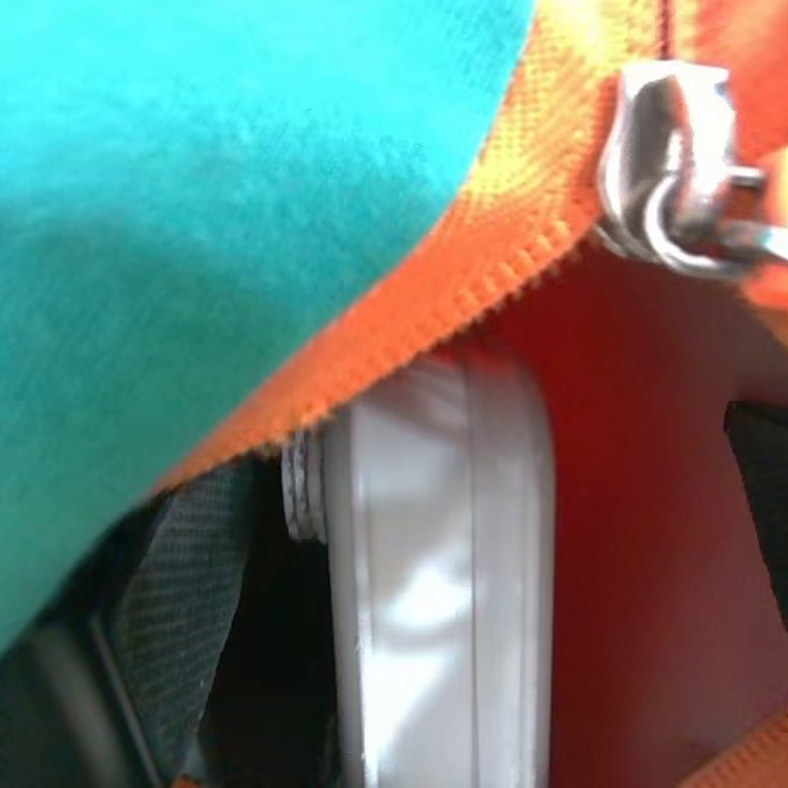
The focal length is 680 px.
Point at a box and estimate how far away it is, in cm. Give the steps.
Location: (436, 581)
Endpoints: (329, 571), (552, 571)
Apparent span = 552 - 329 = 223 px
Real span: about 2.5 cm
Distance = focal length * real span / apparent span = 680 * 2.5 / 223 = 7.6 cm
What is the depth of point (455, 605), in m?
0.074
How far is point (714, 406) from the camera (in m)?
0.095
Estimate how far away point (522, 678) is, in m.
0.077
